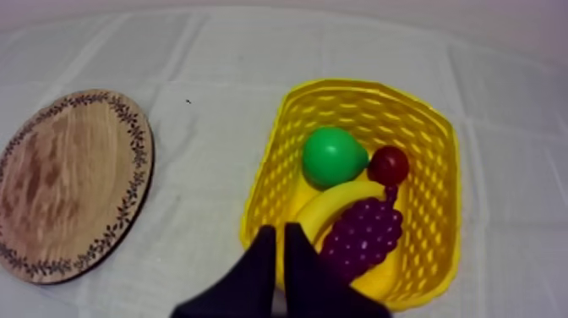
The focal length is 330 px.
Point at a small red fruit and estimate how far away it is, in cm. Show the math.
Position in the image: (390, 165)
Edges: (372, 158), (407, 173)
Apparent size = √((407 − 372)² + (173 − 158)²) = 38 px
Real size ≈ 4.4 cm
Depth = focal length × real size / apparent size = 330 × 4.4 / 38 = 38.2 cm
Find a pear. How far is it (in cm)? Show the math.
Position in the image: (332, 156)
Edges: (307, 138), (352, 179)
Apparent size = √((352 − 307)² + (179 − 138)²) = 61 px
Real size ≈ 6.6 cm
Depth = focal length × real size / apparent size = 330 × 6.6 / 61 = 35.7 cm
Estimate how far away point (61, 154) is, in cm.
39.7
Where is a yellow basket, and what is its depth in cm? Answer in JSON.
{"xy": [439, 152], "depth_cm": 32.5}
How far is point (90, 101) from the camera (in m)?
0.442
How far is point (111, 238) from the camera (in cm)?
32.9
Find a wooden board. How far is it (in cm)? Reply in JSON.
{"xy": [67, 186], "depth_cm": 37.0}
